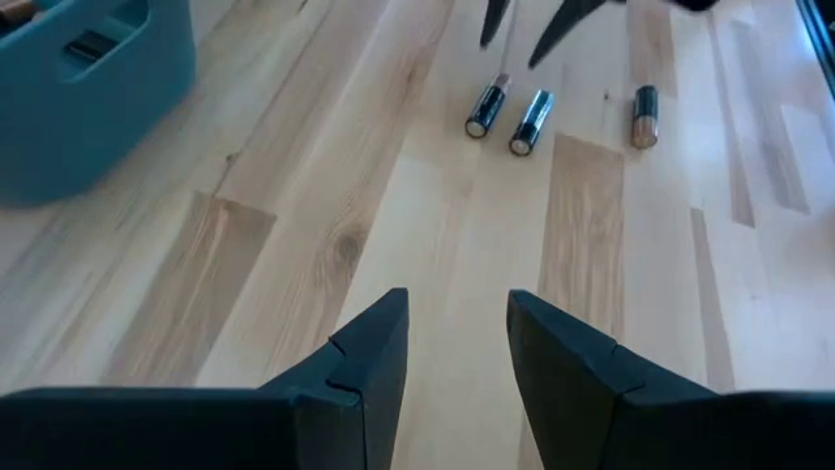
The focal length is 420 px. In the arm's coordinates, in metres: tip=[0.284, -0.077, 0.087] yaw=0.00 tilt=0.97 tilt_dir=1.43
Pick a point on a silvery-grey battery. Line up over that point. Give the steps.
Silvery-grey battery: at (526, 136)
Spot straight below the gripper: (407, 392)
Error right in the image ≈ 0.062 m
Error up in the image ≈ 0.139 m
Image right, in the arm's axes = (cos(yaw), sin(yaw)) = (cos(0.00), sin(0.00)) = (1.000, 0.000)
Image up, in the arm's axes = (-sin(yaw), cos(yaw)) = (0.000, 1.000)
Move = error right × image right + error up × image up = 0.062 × (1.000, 0.000) + 0.139 × (0.000, 1.000) = (0.062, 0.139) m
Target = tip + move = (0.284, -0.077) + (0.062, 0.139) = (0.346, 0.062) m
Distance to move = √(0.062² + 0.139²) = 0.152 m
Lined up to begin with (within 0.02 m)? 0.152 ≥ 0.02, so no
